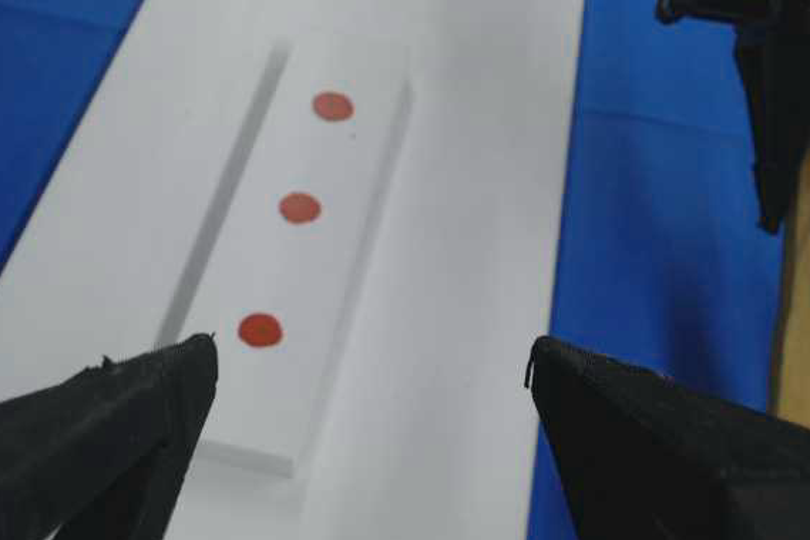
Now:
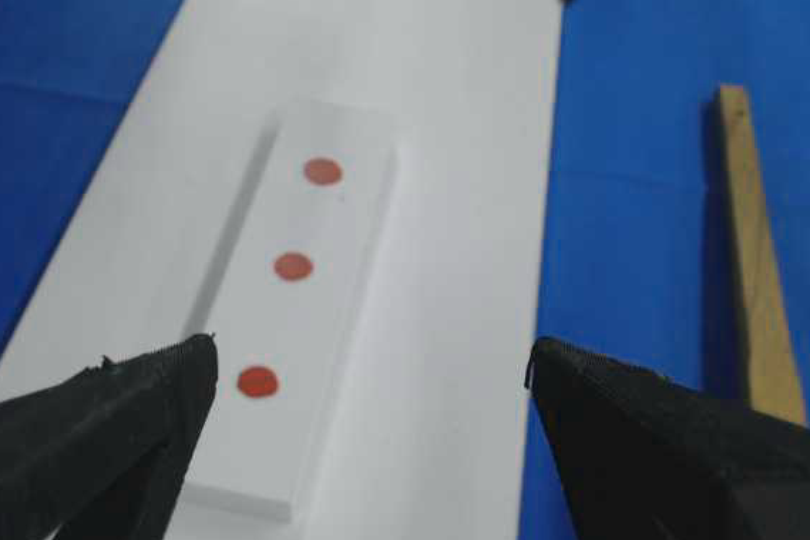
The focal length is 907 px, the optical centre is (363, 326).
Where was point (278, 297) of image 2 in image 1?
[283, 241]
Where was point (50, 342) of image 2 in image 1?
[42, 284]
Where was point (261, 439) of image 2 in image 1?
[263, 391]
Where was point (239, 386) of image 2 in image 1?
[241, 335]
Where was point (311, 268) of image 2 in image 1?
[318, 211]
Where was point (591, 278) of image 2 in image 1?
[613, 226]
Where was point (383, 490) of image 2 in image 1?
[391, 447]
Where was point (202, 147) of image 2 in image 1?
[205, 77]
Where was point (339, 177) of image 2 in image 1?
[350, 112]
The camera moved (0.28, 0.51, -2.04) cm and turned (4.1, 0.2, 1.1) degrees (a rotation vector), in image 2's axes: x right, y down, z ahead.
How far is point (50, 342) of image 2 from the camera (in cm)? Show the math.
Match in image 1: (42, 284)
Lens distortion: small
Corrected for the turn = (42, 284) rotated by (-4.1, -0.2, -1.1) degrees = (38, 355)
Parallax in y = 355 − 342 = 13 px
Pixels from centre = 355 − 326 = 29 px
Depth = (focal length × move down − pixels from centre × move ahead) / parallax = (907 × 0.51 − 29 × (-2.04)) / 13 = (462.57 − (-59.16)) / 13 = 521.73 / 13 = 40.1 cm
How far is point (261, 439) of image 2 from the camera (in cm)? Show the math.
Match in image 1: (263, 391)
Lens distortion: small
Corrected for the turn = (263, 391) rotated by (-4.1, -0.2, -1.1) degrees = (261, 459)
Parallax in y = 459 − 439 = 20 px
Pixels from centre = 459 − 326 = 133 px
Depth = (focal length × move down − pixels from centre × move ahead) / parallax = (907 × 0.51 − 133 × (-2.04)) / 20 = (462.57 − (-271.32)) / 20 = 733.89 / 20 = 36.7 cm
